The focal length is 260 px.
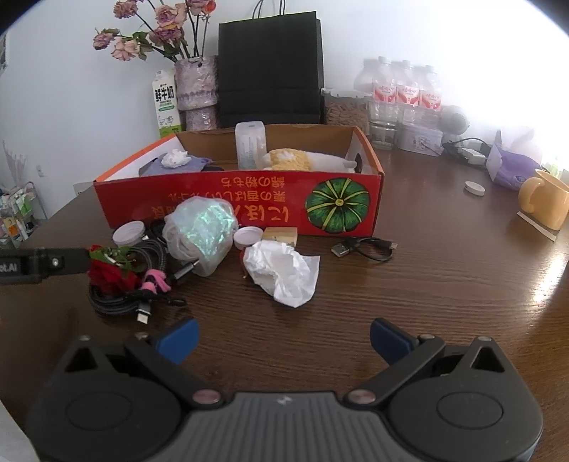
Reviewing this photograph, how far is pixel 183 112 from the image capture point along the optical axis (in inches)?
25.60

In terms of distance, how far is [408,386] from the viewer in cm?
5.6

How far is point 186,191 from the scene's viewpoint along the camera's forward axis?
24.6 cm

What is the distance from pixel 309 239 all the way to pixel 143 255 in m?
0.16

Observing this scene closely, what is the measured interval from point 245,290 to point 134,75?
934 millimetres

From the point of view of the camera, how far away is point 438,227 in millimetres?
279

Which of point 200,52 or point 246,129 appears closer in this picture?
point 246,129

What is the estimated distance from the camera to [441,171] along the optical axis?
0.43 m

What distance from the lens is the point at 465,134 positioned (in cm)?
54.7

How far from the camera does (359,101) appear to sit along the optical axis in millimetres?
517

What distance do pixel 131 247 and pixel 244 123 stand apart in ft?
0.84

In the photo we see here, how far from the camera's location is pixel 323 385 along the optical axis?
0.482 feet

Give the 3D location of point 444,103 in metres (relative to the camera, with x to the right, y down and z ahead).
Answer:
(0.429, -0.412, 0.527)

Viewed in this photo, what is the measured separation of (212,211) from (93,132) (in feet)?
3.58

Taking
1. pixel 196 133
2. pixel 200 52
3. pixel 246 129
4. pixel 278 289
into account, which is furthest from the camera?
pixel 200 52

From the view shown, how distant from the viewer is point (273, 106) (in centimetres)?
56.4

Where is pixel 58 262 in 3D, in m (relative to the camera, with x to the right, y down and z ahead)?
(-0.176, 0.005, 0.149)

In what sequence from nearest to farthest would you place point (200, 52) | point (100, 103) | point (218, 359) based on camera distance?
point (218, 359), point (200, 52), point (100, 103)

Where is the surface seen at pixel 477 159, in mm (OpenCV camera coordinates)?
(465, -235, 483)

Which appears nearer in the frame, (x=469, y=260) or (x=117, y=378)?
(x=117, y=378)

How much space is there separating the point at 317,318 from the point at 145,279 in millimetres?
140

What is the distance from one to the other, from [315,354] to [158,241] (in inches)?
7.12

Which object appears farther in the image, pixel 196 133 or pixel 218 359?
pixel 196 133
